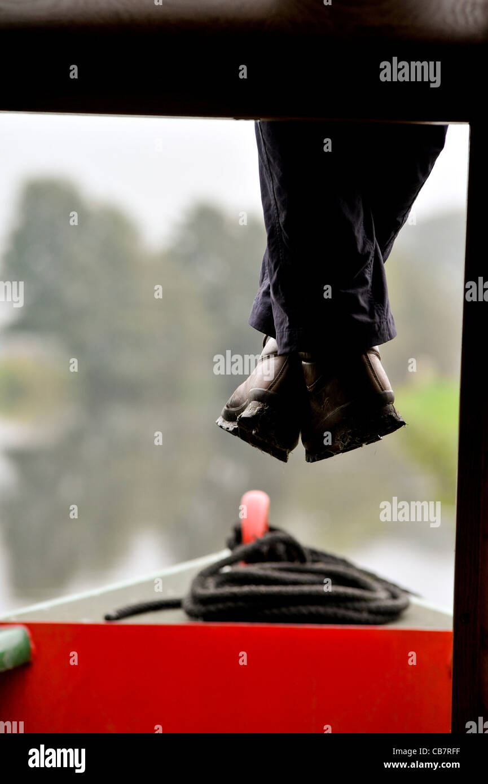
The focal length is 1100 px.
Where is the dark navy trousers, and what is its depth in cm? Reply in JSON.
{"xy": [334, 227], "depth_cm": 172.0}
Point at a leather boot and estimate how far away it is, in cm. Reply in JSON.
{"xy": [268, 404], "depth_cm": 183.4}
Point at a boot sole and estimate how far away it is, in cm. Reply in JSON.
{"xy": [357, 430], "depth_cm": 182.2}
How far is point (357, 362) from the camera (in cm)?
181.5
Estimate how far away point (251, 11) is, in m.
1.64
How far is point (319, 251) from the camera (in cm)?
173.1
